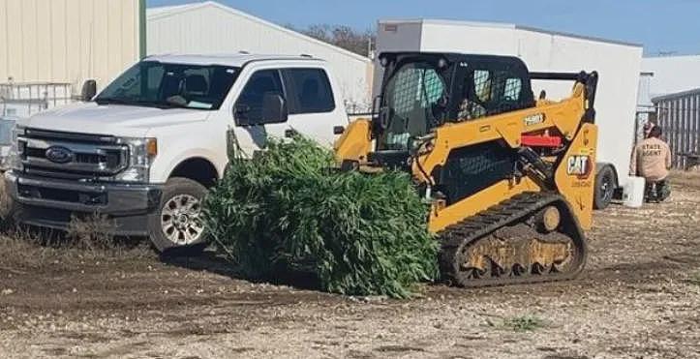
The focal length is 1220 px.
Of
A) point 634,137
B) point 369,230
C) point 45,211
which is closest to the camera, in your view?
point 369,230

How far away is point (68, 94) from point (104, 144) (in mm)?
10446

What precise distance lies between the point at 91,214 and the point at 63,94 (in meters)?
10.4

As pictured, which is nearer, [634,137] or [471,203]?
[471,203]

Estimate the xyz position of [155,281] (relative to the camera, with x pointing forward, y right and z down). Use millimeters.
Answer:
(11336, -1811, 946)

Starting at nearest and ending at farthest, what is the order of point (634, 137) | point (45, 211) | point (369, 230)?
1. point (369, 230)
2. point (45, 211)
3. point (634, 137)

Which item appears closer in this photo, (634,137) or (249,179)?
(249,179)

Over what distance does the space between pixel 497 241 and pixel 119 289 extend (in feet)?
11.7

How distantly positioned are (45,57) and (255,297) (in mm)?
12910

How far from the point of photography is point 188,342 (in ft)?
28.6

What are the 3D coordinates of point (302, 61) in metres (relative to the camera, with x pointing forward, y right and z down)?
(14.59, -0.57, -1.41)

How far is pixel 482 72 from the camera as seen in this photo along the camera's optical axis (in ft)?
40.0

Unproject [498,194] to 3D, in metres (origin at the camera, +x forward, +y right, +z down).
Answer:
(12.23, 1.49, 0.15)

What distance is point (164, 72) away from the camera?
14016mm

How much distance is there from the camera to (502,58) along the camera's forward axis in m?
12.4

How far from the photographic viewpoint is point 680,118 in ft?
114

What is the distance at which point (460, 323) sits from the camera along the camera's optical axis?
32.0 feet

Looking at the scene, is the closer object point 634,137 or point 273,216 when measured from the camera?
point 273,216

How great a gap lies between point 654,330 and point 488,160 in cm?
302

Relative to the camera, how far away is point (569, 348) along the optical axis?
29.3 feet

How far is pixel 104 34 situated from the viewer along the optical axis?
2316 cm

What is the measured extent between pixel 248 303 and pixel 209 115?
3.29m

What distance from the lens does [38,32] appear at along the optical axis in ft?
72.4
